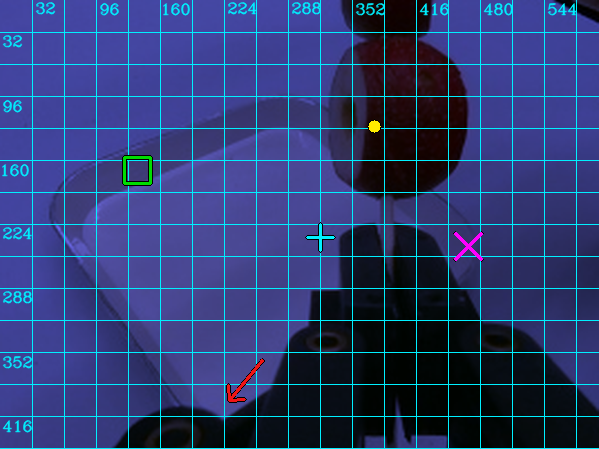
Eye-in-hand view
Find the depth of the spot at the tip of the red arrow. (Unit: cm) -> Approx. 18.0 cm.
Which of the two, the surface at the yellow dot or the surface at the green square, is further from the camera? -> The surface at the green square.
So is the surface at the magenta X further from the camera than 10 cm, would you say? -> Yes.
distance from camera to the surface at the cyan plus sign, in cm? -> Approx. 23.4 cm.
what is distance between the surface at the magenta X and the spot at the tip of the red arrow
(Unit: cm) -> Approx. 12.4 cm.
